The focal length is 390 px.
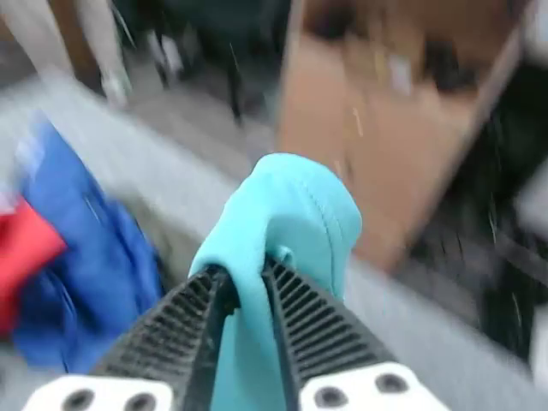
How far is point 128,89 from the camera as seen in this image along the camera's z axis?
1.885 metres

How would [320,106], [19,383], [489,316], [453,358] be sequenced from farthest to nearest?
[489,316]
[320,106]
[453,358]
[19,383]

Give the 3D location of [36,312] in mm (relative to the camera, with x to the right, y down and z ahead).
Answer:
(-203, 98, 341)

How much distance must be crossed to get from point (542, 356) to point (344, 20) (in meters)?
0.865

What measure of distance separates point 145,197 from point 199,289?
1.289 feet

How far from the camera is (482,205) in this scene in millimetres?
1247

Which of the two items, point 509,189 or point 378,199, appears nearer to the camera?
point 378,199

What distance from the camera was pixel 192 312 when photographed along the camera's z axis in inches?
3.92

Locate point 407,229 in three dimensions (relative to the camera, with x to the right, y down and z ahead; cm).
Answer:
(36.1, 7.5, 102.2)

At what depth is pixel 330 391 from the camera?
0.075 metres

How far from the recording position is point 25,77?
1895 millimetres

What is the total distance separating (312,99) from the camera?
0.972 m

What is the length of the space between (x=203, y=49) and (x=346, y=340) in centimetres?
212.3

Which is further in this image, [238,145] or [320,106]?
[238,145]

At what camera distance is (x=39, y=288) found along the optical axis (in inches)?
13.24

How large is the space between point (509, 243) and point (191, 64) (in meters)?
1.643

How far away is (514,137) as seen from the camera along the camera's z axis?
1.055 meters
